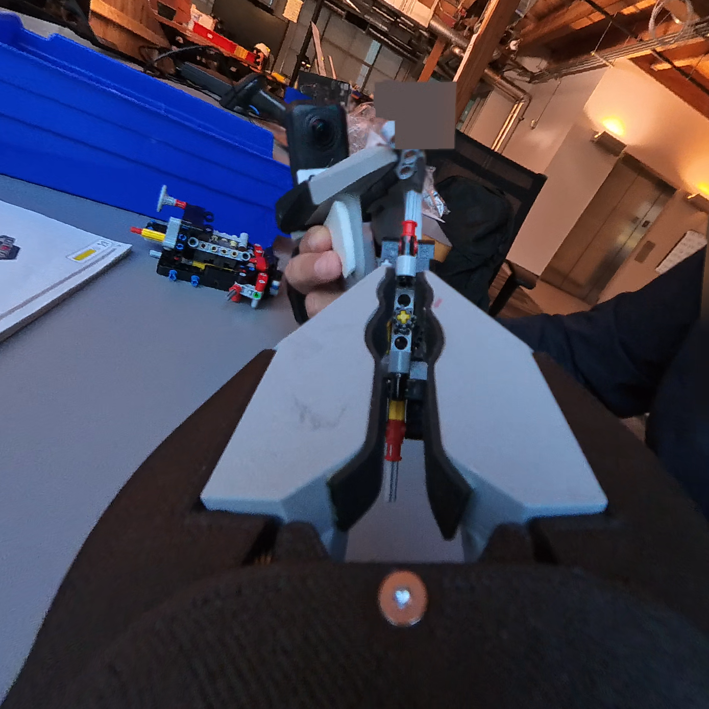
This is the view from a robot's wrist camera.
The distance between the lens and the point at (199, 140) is 38.1 cm.
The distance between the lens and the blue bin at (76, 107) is 34.5 cm.
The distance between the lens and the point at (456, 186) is 118.9 cm.
